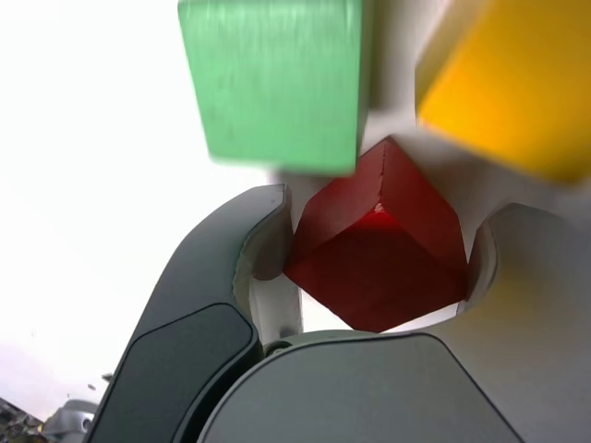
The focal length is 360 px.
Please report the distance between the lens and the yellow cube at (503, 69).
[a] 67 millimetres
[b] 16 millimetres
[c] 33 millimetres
[a] 67 millimetres
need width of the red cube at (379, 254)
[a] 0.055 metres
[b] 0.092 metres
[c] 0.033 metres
[a] 0.055 metres
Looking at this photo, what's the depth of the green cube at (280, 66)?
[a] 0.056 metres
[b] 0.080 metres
[b] 0.080 metres
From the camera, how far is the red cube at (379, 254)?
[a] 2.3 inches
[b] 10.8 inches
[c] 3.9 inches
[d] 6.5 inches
[c] 3.9 inches
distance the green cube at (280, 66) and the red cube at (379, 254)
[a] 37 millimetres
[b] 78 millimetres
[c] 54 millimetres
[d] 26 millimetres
[c] 54 millimetres
